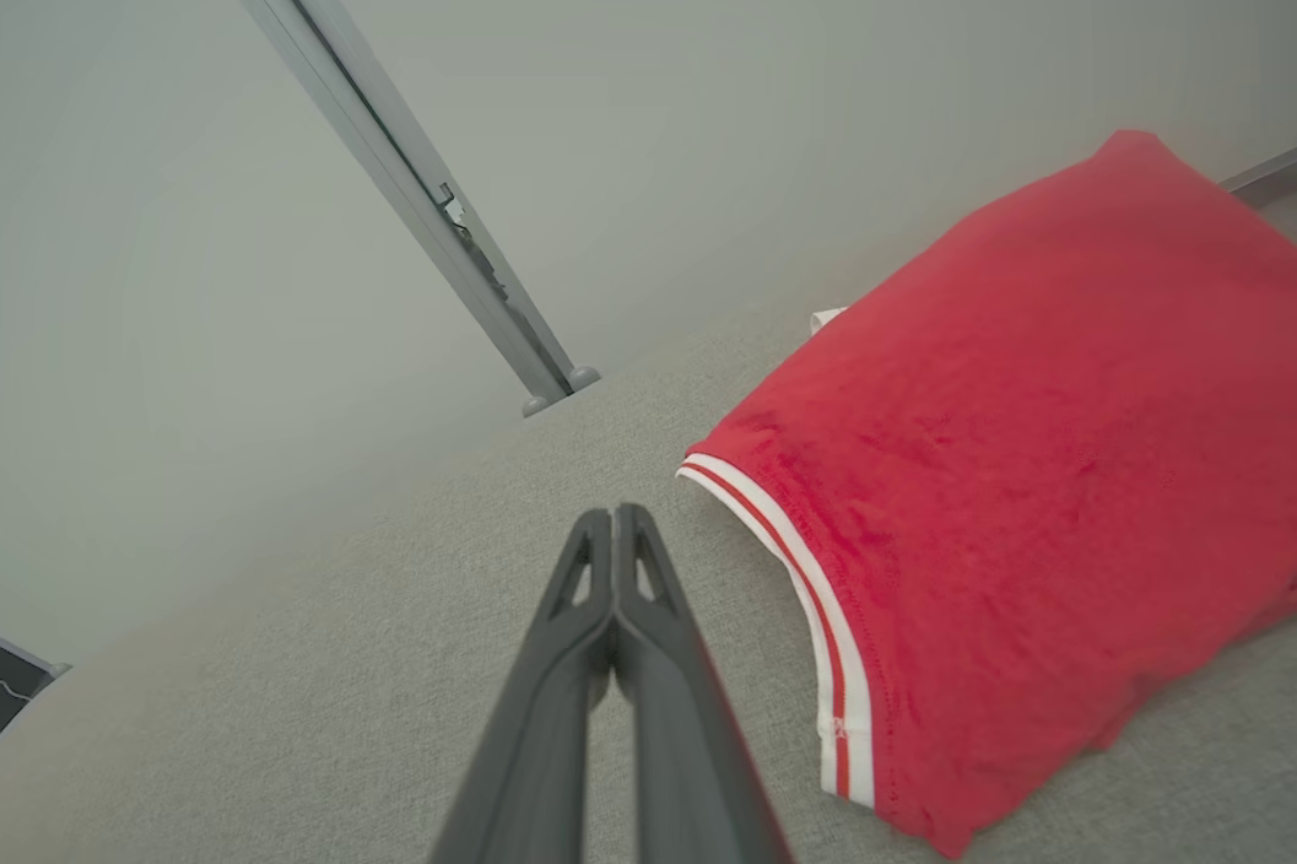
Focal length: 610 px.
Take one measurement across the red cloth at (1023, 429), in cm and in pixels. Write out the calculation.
True span: about 16.3 cm
Edge pixels: (912, 262), (1186, 672)
Span in the image = sqrt((1186 - 912)^2 + (672 - 262)^2) = 493 px
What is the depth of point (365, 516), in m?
0.485
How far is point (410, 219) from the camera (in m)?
0.654
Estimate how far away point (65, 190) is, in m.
0.606
